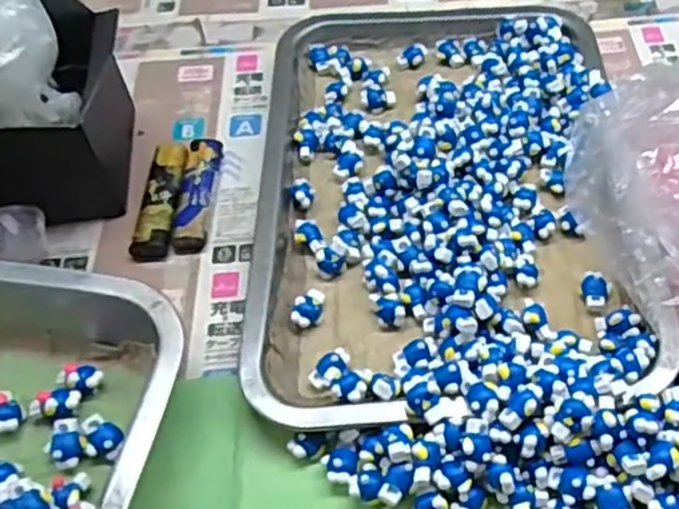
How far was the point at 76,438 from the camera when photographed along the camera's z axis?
0.358 m

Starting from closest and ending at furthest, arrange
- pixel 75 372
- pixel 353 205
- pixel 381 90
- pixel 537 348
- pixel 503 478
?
1. pixel 503 478
2. pixel 537 348
3. pixel 75 372
4. pixel 353 205
5. pixel 381 90

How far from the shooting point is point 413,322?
38.1 cm

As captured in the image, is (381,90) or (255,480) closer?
(255,480)

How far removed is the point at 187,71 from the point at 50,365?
0.232 m

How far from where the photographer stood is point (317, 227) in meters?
0.425

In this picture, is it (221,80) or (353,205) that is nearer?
(353,205)

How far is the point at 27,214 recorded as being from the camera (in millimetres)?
437

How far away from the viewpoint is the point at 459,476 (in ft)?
1.019

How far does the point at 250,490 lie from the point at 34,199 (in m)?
0.211

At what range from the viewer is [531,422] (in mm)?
313

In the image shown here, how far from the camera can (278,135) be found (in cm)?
46.3

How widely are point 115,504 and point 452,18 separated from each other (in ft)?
1.230

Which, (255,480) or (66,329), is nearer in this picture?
(255,480)

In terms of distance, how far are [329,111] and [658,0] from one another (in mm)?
268

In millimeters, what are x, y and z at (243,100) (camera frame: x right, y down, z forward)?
(-60, -101, 514)

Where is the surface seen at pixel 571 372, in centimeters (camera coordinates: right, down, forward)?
(10.4, 5.3, 32.2)

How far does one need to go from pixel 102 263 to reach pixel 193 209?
0.056m

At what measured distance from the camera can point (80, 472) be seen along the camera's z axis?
0.355 meters

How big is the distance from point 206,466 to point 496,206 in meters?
0.196

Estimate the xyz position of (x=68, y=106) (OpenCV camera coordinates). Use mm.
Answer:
(-132, -74, 405)

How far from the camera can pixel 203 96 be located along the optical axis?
0.522 m

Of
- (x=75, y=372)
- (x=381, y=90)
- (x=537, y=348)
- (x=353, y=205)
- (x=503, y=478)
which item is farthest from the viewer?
(x=381, y=90)
